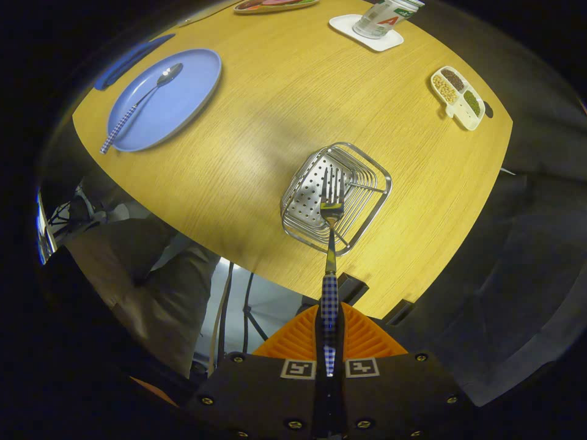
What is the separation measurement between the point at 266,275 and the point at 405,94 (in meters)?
0.41

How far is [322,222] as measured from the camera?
279mm

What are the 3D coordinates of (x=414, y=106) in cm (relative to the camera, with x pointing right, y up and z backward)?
(18.4, 22.0, -23.2)

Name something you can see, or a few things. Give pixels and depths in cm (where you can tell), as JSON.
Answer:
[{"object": "spoon", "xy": [128, 115]}, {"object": "round wooden table", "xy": [277, 110], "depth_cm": 22.8}, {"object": "white coaster", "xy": [381, 43]}, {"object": "fork", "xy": [331, 201]}, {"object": "wire cutlery holder", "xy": [363, 211]}, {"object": "blue plate", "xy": [180, 110]}]

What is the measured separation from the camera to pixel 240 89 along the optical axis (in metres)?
0.21

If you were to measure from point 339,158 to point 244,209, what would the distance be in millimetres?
147

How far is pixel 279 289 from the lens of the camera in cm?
109.2

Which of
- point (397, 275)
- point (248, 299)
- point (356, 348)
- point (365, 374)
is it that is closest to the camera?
point (365, 374)

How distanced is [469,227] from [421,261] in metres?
0.15

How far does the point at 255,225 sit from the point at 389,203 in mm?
200

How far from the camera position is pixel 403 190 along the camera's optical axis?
10.77 inches

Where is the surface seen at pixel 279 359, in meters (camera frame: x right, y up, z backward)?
(-0.010, -0.068, -0.066)

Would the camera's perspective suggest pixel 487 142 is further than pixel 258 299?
No

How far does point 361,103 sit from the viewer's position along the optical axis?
23.0 cm

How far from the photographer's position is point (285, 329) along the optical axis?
0.332 ft

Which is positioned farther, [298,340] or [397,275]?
[397,275]

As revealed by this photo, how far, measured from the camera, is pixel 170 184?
9.60 inches

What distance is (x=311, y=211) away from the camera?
0.27m
